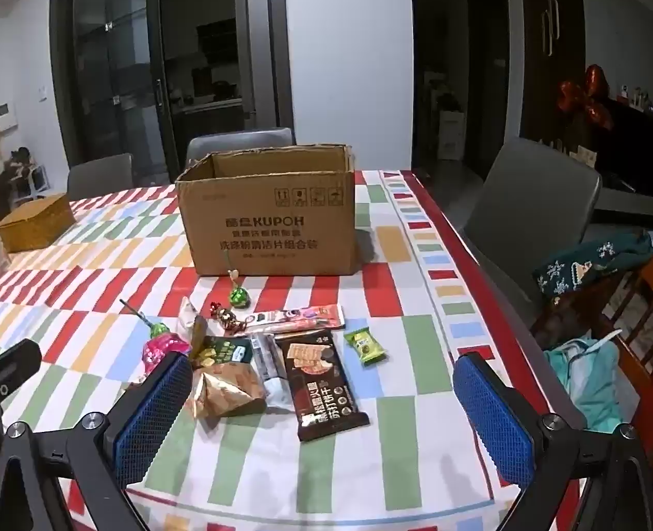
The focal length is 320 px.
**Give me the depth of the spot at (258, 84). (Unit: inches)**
59.4 in.

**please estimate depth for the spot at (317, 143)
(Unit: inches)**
About 58.9 in.

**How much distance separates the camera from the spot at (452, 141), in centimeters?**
It's 324.9 cm away.

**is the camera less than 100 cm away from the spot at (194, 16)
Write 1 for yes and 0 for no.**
0

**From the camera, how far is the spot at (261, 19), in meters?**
The depth is 1.255 m.

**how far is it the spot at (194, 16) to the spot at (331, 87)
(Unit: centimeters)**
Looks like 274.2 cm.

